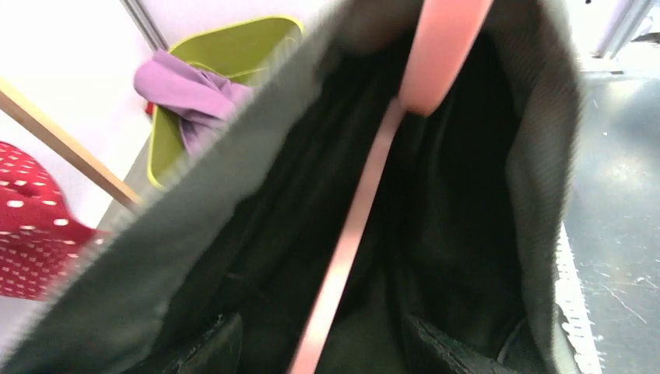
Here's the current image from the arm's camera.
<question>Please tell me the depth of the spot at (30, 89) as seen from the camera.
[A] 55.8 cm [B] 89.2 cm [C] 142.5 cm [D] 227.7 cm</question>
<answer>A</answer>
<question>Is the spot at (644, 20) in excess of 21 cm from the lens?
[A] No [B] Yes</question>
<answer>B</answer>
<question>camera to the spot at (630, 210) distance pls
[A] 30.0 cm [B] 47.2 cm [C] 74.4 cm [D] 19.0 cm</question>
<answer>B</answer>
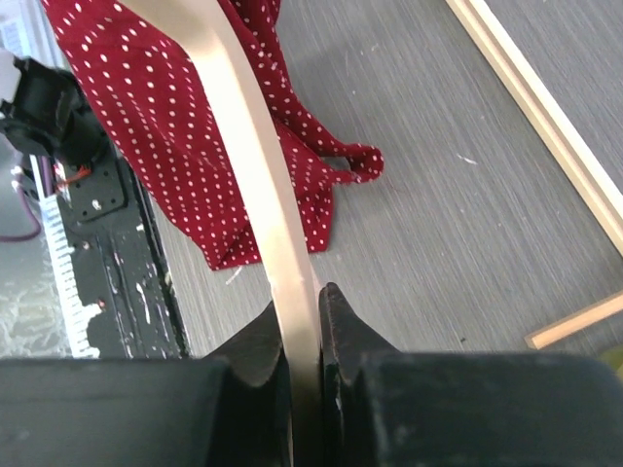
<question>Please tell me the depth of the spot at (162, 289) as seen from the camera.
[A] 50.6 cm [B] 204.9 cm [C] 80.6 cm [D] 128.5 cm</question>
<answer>A</answer>
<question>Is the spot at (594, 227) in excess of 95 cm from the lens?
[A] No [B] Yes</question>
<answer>A</answer>
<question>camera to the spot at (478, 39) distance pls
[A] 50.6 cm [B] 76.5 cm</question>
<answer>A</answer>
